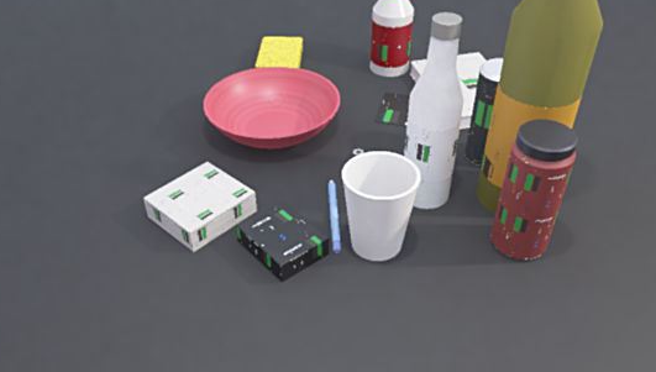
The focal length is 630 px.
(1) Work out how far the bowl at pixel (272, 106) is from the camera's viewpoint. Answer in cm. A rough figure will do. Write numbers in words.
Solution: Ninety-six centimetres.
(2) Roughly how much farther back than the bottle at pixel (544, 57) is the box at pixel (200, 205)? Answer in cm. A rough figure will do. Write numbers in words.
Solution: Ten centimetres.
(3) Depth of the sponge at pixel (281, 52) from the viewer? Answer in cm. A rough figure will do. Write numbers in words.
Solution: One hundred five centimetres.
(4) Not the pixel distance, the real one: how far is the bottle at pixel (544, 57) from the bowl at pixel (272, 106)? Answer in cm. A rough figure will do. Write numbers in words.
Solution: Forty-four centimetres.
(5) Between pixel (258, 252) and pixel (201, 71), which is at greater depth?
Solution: Pixel (201, 71).
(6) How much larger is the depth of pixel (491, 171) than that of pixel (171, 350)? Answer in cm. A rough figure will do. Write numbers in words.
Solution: Fourteen centimetres.
